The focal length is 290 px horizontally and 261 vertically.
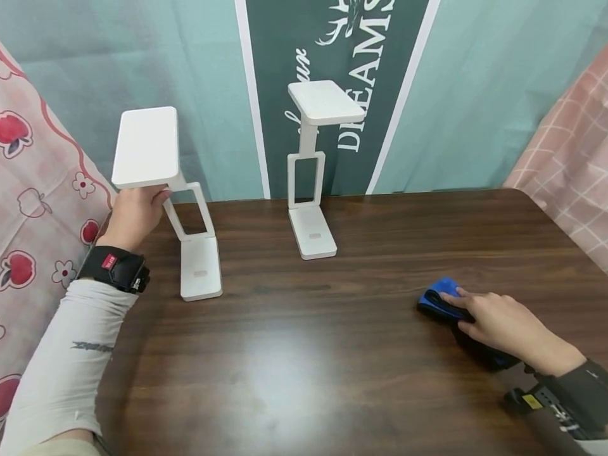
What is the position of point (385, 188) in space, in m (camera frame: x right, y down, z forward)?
(0.194, -0.106, 0.730)

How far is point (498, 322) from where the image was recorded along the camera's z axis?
41.0cm

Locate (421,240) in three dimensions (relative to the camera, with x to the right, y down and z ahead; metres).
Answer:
(0.246, 0.029, 0.644)

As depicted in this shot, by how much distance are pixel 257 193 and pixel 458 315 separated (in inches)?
18.76

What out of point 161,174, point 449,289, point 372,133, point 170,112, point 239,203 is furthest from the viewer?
point 239,203

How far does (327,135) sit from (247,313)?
38.6 centimetres

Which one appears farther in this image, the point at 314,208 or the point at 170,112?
the point at 314,208

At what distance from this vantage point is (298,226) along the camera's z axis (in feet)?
2.045

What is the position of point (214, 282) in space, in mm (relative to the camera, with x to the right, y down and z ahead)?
(-163, 110, 520)

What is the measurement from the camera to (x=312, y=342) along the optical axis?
18.59 inches

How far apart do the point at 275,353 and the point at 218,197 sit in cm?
41.0

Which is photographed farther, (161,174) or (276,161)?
(276,161)

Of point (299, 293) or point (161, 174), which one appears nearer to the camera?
point (161, 174)

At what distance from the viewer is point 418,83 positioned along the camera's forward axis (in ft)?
1.707

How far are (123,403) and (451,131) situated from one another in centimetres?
77.6

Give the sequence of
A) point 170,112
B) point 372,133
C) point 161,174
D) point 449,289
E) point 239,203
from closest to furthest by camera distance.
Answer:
point 161,174, point 170,112, point 449,289, point 372,133, point 239,203

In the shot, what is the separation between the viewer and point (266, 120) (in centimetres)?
54.2

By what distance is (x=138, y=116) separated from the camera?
364 mm

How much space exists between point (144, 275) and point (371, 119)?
0.506 meters

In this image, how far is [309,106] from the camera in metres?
0.377

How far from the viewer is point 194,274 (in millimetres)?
524

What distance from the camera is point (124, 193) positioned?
0.408 m

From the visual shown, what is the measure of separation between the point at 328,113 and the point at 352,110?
0.108ft
